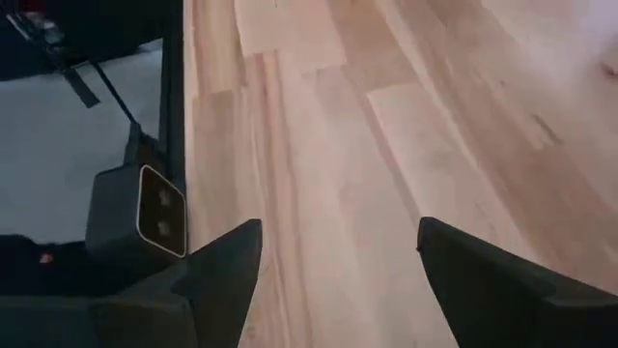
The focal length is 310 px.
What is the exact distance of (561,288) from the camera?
6.0 cm

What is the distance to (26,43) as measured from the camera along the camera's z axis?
1.33m

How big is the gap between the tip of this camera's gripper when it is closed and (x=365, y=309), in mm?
77

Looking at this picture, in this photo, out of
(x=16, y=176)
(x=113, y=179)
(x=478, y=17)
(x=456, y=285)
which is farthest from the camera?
(x=16, y=176)

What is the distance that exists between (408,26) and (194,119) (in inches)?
7.89

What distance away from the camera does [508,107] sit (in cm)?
21.9

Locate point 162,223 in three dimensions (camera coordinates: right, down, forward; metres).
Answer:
(-0.079, 0.025, 0.167)

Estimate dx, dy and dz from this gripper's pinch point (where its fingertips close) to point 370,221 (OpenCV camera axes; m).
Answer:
(0.025, 0.009, 0.079)

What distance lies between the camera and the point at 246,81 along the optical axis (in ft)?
0.85

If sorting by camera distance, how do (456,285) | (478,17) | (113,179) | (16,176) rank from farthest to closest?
(16,176), (478,17), (113,179), (456,285)

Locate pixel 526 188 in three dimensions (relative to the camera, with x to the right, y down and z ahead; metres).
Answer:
(0.131, 0.007, 0.188)

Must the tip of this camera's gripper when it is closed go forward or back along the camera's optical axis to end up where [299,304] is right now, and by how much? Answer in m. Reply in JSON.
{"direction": "forward", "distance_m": 0.060}

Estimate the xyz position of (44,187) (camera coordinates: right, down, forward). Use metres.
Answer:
(-1.023, 0.042, 1.193)

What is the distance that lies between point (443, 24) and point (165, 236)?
0.28 meters

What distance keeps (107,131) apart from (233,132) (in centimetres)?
132.5

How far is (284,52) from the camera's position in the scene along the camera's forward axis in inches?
10.80

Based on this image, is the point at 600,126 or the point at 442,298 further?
the point at 600,126

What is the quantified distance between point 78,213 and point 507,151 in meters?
1.34

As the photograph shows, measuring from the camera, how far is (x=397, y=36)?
0.27 m

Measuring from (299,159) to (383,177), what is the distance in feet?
0.19

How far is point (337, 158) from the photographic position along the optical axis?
213 mm

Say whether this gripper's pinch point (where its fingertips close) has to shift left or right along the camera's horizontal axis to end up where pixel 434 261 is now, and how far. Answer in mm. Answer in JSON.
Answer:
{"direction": "right", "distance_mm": 27}

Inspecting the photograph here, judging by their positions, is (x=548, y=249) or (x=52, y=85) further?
(x=52, y=85)

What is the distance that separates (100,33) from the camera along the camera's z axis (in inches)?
54.35

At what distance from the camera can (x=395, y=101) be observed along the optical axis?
233mm

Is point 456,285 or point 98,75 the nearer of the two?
point 456,285
